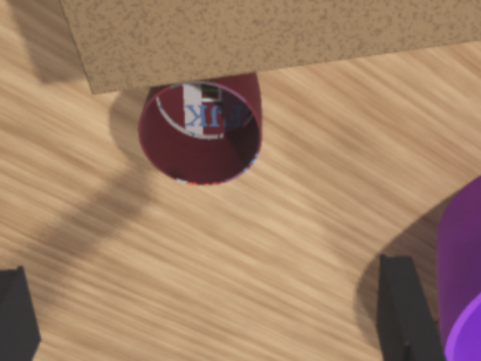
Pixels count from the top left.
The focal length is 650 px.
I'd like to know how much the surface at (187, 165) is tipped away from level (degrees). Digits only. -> 89
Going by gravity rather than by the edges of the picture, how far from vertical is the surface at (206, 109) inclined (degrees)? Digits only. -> 90
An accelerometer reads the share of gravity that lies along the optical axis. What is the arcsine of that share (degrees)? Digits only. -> 54
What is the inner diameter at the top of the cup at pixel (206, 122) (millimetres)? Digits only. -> 47
